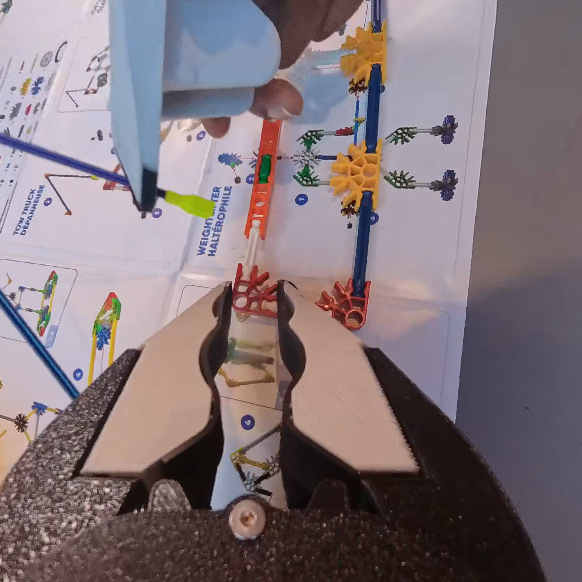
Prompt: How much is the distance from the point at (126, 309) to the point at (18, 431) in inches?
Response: Around 3.8 inches, point to point.

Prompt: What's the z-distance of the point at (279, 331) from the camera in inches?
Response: 5.7 inches or so.

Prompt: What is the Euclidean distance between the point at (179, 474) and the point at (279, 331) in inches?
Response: My estimate is 3.5 inches.

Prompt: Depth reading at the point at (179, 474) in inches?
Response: 2.4 inches or so.

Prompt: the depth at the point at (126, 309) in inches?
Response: Around 6.9 inches.

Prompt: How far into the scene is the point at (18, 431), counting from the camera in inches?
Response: The point at (18, 431) sits about 6.3 inches away.

